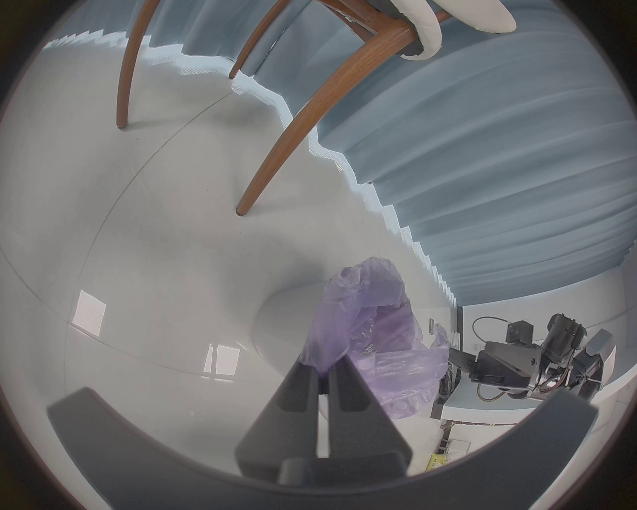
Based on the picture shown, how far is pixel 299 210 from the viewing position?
19.00 inches

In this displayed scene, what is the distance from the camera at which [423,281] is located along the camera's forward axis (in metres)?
1.09

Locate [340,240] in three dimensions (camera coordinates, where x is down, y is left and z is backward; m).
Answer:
(-0.052, -0.073, -0.574)

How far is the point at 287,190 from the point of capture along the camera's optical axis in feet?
1.54

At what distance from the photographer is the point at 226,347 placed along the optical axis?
0.941 ft

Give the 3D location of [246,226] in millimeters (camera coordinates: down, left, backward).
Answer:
(-66, 164, -369)

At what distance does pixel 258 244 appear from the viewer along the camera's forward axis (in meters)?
0.38

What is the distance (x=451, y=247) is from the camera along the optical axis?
99.0 centimetres

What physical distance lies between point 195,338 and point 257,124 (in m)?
0.59

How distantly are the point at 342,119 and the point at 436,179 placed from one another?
1.402 ft

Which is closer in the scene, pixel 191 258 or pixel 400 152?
pixel 191 258

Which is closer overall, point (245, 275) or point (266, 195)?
point (245, 275)

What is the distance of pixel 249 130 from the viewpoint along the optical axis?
42.0 centimetres

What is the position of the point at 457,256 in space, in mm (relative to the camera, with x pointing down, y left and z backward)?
(6, -1021, -1056)

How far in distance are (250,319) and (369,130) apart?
715mm

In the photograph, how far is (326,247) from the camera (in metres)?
0.53

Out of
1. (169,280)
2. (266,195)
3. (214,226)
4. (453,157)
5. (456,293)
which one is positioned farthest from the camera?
(456,293)

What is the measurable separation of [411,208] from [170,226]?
0.96 meters

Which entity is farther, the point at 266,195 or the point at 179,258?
the point at 266,195

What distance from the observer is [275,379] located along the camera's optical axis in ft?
1.09

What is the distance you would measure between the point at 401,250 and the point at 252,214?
81.9 cm

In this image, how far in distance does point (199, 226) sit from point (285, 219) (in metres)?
0.21

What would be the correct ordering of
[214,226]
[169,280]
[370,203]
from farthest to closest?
[370,203] > [214,226] > [169,280]
